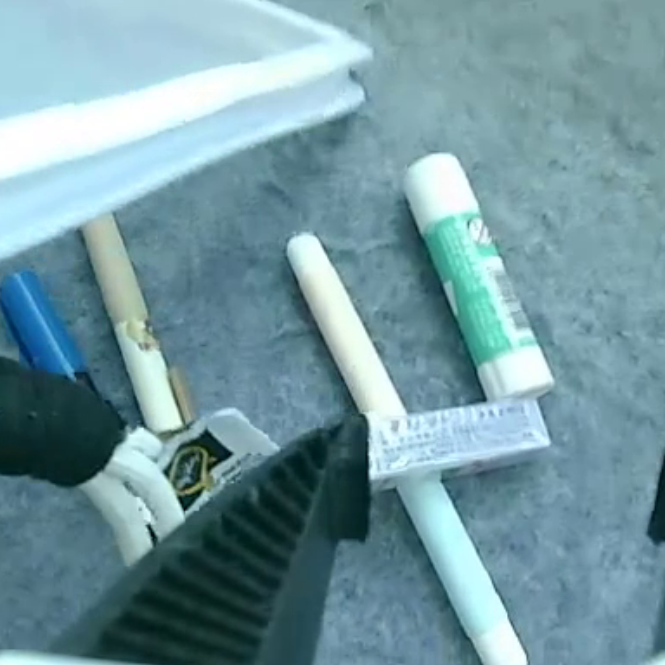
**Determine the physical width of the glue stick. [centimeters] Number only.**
1.9

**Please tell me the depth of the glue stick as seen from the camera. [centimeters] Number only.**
23.4

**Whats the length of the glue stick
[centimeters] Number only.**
8.3

